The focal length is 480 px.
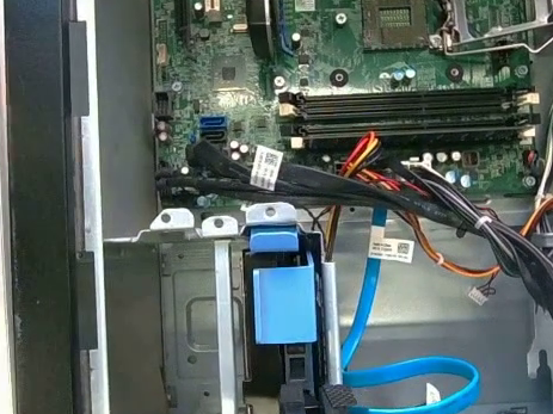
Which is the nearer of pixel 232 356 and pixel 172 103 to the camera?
pixel 232 356

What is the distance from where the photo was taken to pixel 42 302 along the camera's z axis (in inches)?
5.78

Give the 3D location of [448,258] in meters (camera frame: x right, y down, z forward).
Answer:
(0.114, 0.034, 0.310)

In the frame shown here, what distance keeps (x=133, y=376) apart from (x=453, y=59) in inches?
10.69

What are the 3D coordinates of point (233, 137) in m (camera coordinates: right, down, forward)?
(-0.028, -0.044, 0.308)

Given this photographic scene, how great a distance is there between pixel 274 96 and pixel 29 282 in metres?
0.20

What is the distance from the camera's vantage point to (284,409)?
0.14 meters

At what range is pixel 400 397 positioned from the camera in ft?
1.02

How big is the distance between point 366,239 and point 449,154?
0.249ft

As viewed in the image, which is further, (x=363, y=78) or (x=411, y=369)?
(x=363, y=78)

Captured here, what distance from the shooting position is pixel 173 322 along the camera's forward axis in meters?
0.31

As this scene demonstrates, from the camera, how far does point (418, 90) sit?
1.010ft

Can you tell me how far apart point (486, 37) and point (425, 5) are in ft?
0.15

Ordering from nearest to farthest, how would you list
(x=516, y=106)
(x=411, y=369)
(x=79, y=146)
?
(x=79, y=146), (x=411, y=369), (x=516, y=106)

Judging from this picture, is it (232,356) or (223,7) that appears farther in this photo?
(223,7)

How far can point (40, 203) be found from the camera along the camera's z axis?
149mm

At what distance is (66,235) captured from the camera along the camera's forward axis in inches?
5.82

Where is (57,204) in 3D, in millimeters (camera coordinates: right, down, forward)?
(-68, -1, 149)

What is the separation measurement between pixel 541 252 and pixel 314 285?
13.3 centimetres

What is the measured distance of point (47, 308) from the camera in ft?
0.48

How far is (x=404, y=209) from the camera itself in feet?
0.81

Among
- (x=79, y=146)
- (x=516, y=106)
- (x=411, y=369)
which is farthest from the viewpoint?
(x=516, y=106)

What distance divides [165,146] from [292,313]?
18.1 cm
